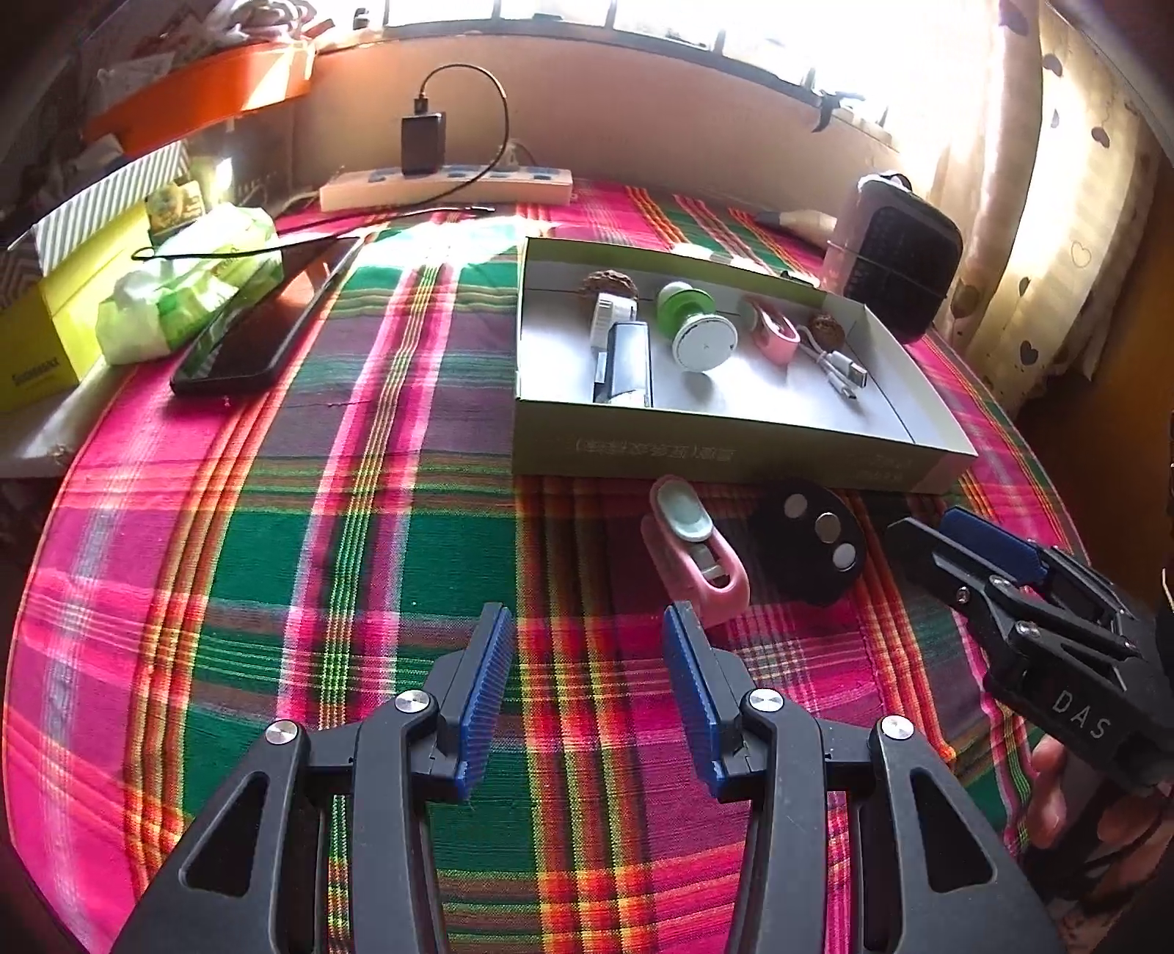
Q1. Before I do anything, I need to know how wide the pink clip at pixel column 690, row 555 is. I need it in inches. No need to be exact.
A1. 1 in

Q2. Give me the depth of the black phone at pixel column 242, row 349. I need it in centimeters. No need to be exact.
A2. 18 cm

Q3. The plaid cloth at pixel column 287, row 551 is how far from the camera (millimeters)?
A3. 131 mm

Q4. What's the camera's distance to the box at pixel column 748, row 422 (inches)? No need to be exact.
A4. 6 in

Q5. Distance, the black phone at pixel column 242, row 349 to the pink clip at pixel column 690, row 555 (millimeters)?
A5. 244 mm

